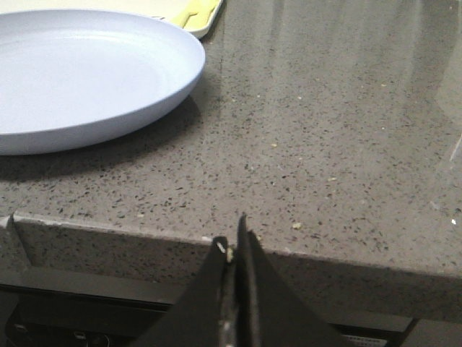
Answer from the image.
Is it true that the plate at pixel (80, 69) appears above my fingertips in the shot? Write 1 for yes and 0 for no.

1

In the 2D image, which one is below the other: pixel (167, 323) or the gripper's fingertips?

pixel (167, 323)

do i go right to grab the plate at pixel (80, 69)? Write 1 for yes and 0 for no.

0

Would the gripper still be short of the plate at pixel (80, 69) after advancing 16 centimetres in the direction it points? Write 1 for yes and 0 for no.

1

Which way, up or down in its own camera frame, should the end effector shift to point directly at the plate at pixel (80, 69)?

up

